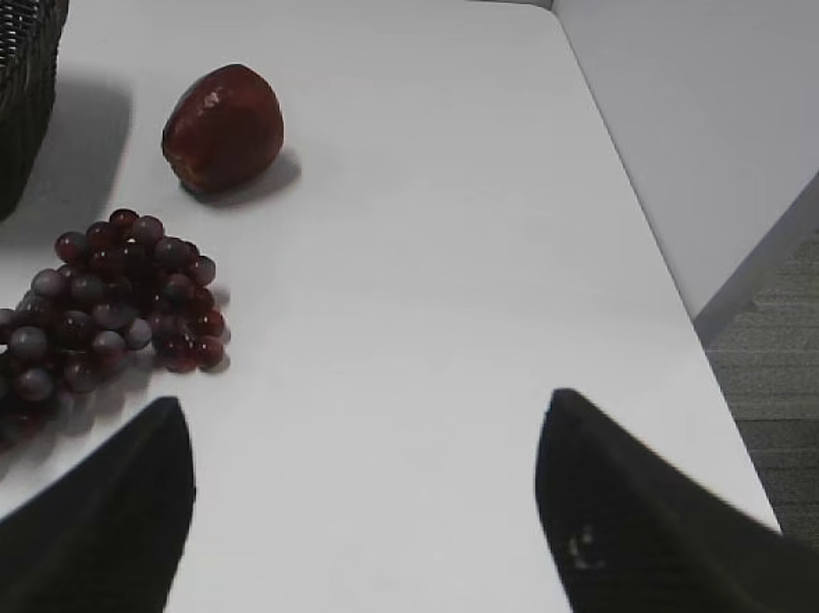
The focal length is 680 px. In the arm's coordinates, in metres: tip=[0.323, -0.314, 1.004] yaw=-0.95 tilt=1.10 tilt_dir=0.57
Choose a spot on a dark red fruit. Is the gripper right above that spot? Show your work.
Dark red fruit: pixel (223, 125)
Where the gripper would land: below the image
Gap right in the image: about -0.074 m
Gap up in the image: about 0.322 m
Image right, in the arm's axes = (cos(yaw), sin(yaw)) = (cos(-0.95), sin(-0.95)) = (0.582, -0.813)
Image up, in the arm's axes = (-sin(yaw), cos(yaw)) = (0.813, 0.582)
Move = gap right * image right + gap up * image up = -0.074 * (0.582, -0.813) + 0.322 * (0.813, 0.582) = (0.219, 0.248) m
Target = tip + move = (0.323, -0.314) + (0.219, 0.248) = (0.542, -0.066) m
Distance to move = sqrt(0.219^2 + 0.248^2) = 0.331 m
Lined up (within 0.02 m)? 0.331 >= 0.02, so no
